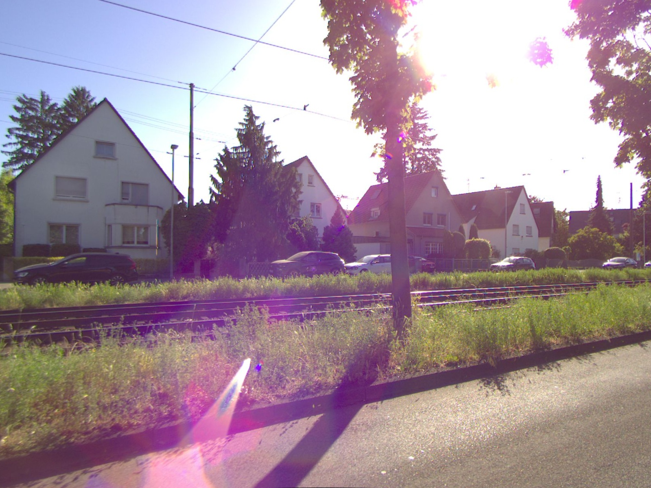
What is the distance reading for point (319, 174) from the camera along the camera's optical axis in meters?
34.4

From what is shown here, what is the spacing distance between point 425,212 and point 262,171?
2100 cm

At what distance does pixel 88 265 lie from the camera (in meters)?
17.1

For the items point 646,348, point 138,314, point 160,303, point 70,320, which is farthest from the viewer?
point 160,303

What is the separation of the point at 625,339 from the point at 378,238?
98.3 ft

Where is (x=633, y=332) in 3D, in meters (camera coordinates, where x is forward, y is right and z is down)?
(7.11, 5.49, 1.52)

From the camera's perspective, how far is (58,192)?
82.5 ft

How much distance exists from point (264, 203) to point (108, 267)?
11.0 meters

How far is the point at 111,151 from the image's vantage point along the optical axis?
87.6 ft

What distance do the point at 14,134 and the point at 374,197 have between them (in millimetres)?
47452

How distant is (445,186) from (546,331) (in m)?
37.3

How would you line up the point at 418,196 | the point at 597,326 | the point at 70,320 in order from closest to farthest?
the point at 597,326, the point at 70,320, the point at 418,196

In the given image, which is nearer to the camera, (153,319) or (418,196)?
(153,319)

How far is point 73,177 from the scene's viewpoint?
2555 centimetres

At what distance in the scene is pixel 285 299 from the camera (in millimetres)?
12550

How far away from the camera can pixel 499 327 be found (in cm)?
579

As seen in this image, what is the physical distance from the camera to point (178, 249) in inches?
893

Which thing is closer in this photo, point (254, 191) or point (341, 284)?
point (341, 284)

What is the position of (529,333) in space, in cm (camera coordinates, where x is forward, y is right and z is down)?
(602, 308, 129)

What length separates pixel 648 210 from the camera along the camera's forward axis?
197ft

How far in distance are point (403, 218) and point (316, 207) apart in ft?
103

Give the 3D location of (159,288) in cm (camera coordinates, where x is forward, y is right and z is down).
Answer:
(1207, -500, 130)

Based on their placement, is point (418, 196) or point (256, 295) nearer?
point (256, 295)
